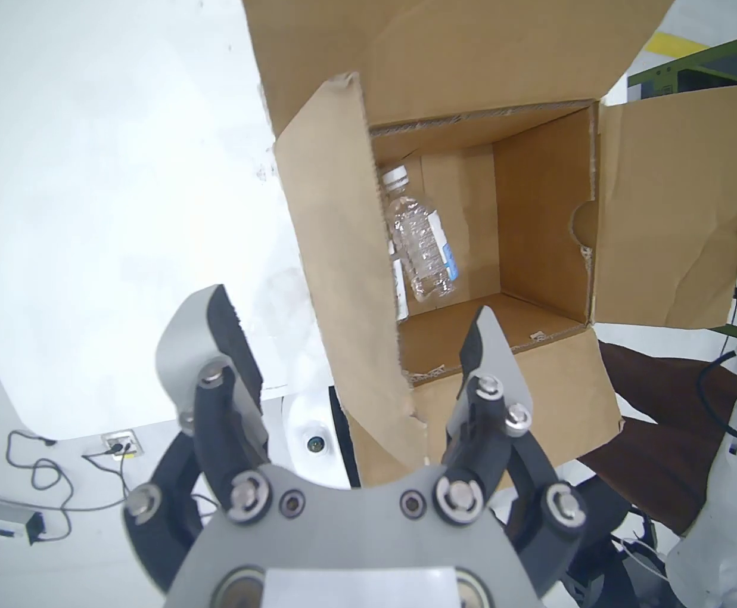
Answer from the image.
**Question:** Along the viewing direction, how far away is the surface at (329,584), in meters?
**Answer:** Around 0.047 m.

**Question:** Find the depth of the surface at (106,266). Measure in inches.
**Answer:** Roughly 12.8 in.

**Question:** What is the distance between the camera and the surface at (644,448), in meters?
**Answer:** It's roughly 0.631 m from the lens.

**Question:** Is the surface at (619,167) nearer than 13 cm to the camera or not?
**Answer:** no

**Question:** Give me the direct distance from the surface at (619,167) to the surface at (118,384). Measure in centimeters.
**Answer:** Straight line: 64.9 cm.

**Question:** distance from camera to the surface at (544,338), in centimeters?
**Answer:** Its depth is about 32.2 cm.

